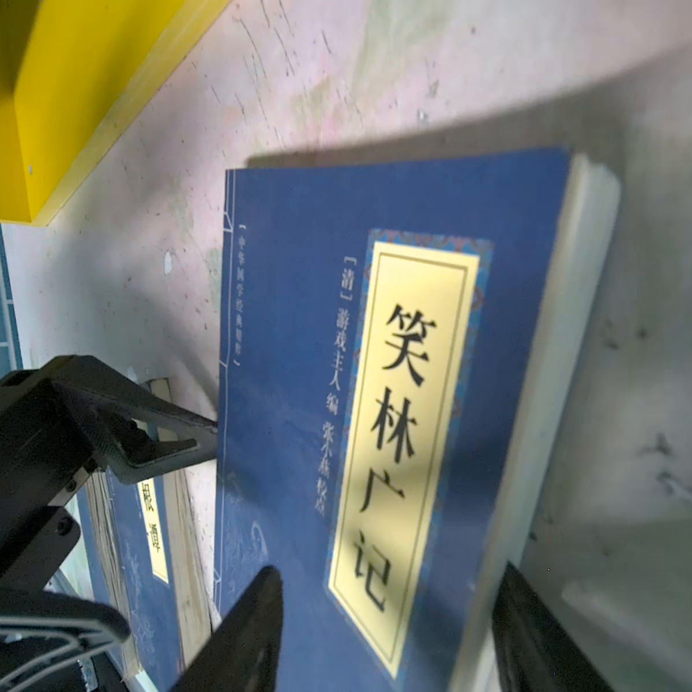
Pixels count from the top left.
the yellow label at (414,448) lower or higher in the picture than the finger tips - Higher.
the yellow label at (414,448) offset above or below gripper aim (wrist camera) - Up: 3.5cm.
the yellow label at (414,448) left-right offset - Right: 0.9cm.
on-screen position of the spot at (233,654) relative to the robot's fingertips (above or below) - Below.
